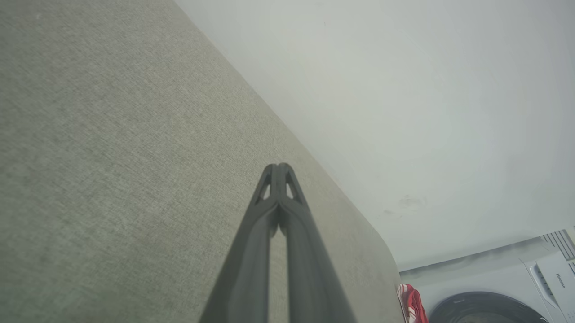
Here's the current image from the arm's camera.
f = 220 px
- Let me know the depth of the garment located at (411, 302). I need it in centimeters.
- 50.3 cm.
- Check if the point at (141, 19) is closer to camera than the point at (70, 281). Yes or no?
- No.
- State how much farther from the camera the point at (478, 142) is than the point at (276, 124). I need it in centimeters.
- 27.4 cm.
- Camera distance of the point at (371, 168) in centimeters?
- 77.5 cm.
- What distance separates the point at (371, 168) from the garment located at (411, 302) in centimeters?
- 40.6 cm.
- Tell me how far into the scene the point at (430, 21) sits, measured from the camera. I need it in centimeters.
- 50.5 cm.
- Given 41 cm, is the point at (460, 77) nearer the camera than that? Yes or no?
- No.
